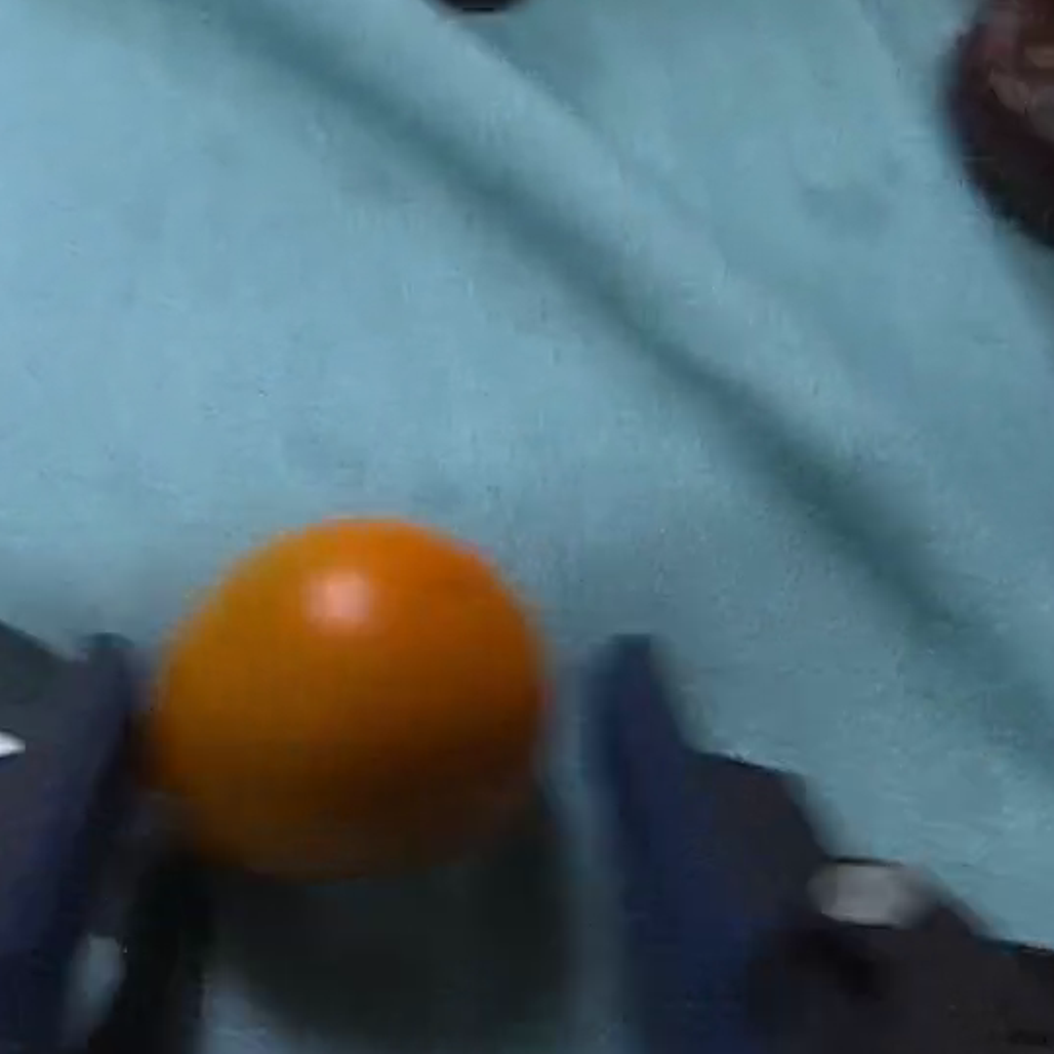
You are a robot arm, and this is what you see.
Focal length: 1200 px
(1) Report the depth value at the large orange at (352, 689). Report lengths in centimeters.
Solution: 10.2
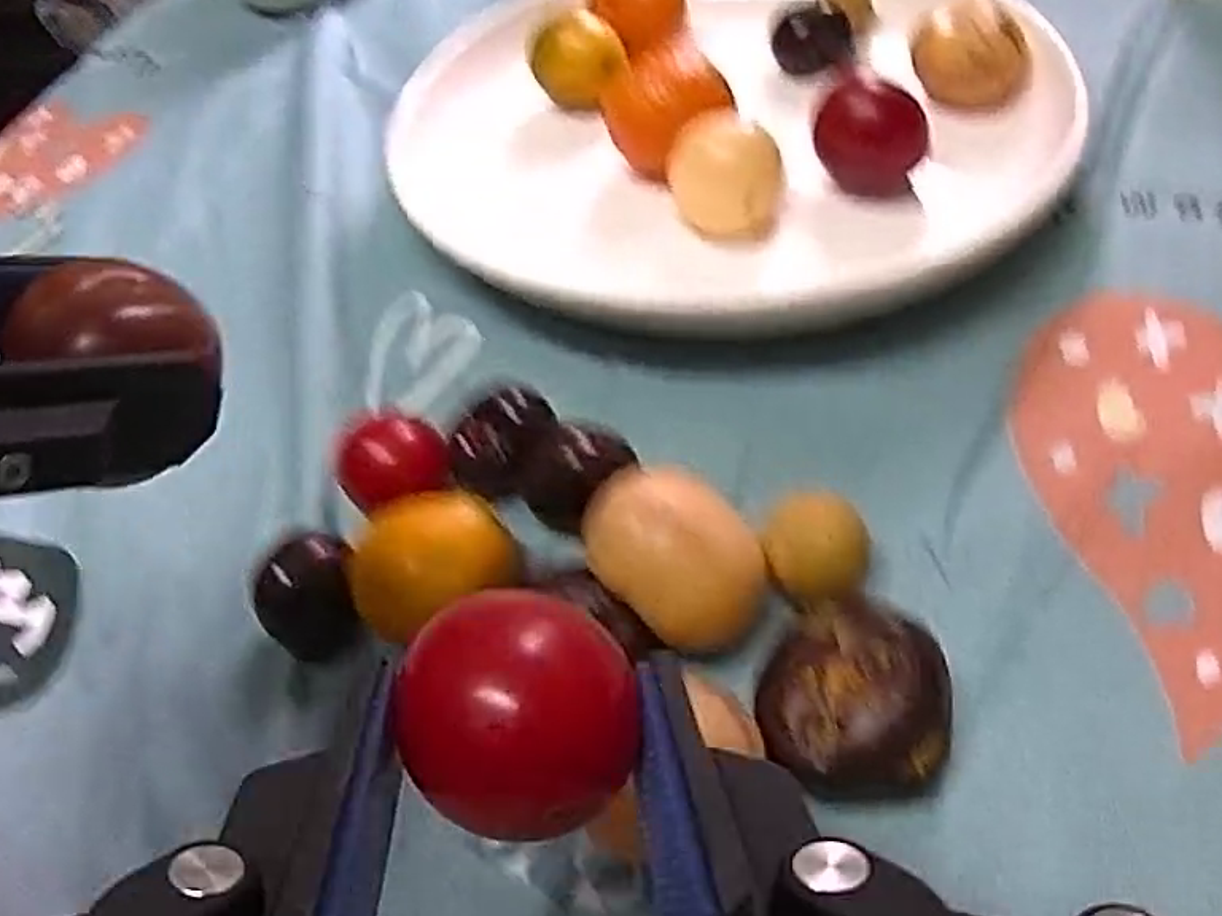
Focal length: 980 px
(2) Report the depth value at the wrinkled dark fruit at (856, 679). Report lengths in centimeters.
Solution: 19.3
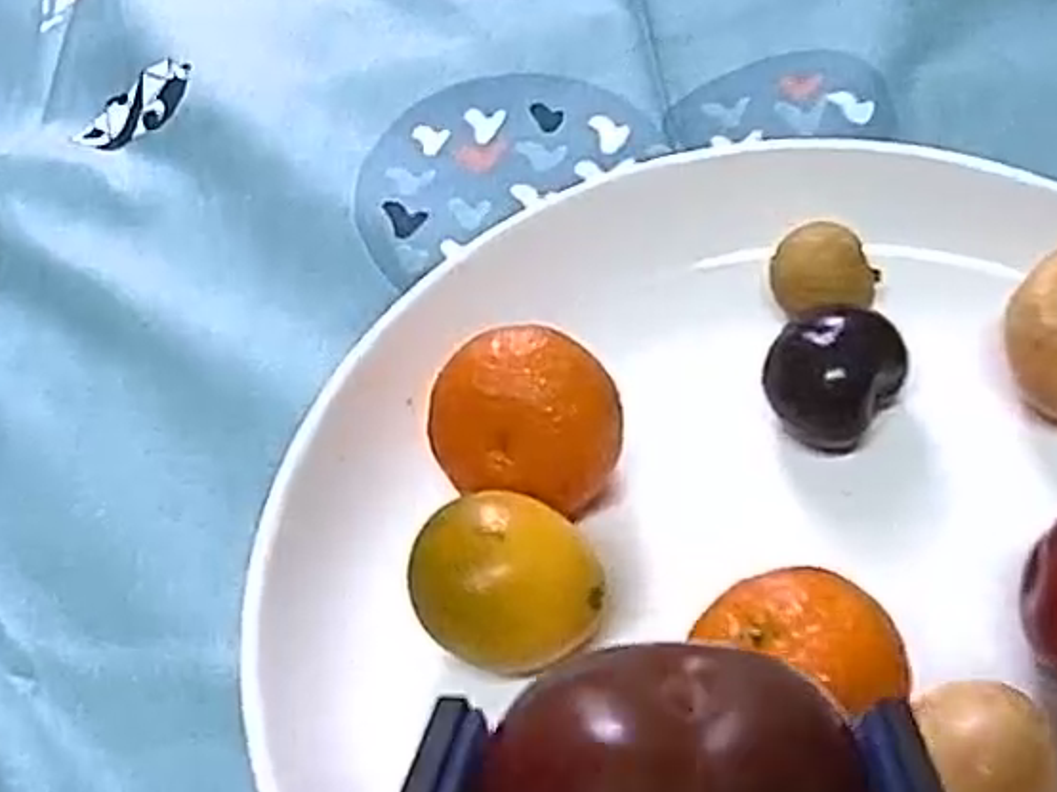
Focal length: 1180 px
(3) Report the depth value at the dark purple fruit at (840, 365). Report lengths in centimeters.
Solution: 27.1
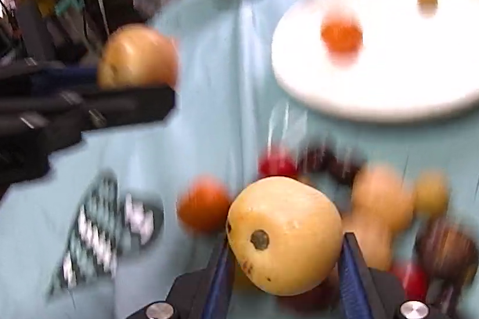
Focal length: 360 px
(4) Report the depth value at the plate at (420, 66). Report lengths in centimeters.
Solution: 31.8
